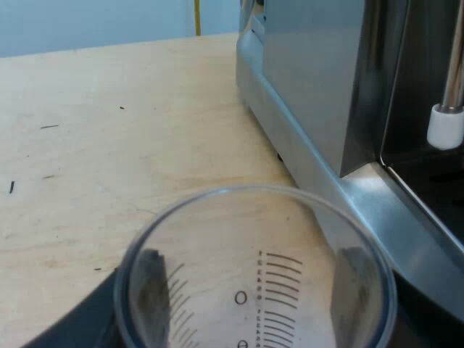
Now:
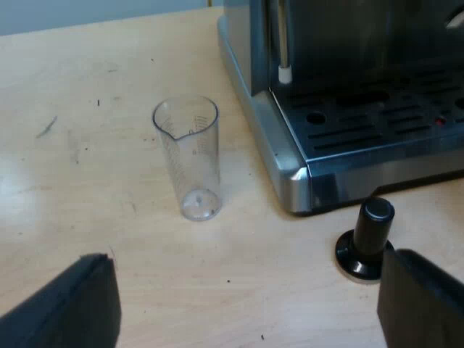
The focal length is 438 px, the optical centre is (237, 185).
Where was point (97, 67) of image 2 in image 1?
[23, 120]
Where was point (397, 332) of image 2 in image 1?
on the gripper
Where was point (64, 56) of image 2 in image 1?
out of view
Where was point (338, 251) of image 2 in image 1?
out of view
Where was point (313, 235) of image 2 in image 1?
out of view
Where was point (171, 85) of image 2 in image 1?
[155, 150]
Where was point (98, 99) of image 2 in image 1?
[14, 180]
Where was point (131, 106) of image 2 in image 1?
[76, 192]
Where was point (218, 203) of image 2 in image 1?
out of view
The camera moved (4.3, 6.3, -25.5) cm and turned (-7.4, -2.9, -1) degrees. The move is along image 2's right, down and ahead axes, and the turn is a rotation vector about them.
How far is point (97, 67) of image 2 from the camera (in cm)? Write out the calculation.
In image 1: (23, 120)
Lens distortion: small
With the camera's turn undone = (23, 120) rotated by (7.4, 2.9, 1) degrees = (46, 59)
Parallax in x = 46 − 97 = -51 px
Pixels from centre = 46 − 237 = -191 px
Depth = (focal length × move right − pixels from centre × move ahead) ÷ parallax = (438 × 4.3 − (-191) × (-25.5)) ÷ (-51) = (1883.4 − 4870.5) ÷ (-51) = -2987.1 ÷ (-51) = 58.6 cm
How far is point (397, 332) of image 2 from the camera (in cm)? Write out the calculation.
In image 1: it moves with the camera, so can't triangulate
Depth by eye ≈ 10.9 cm
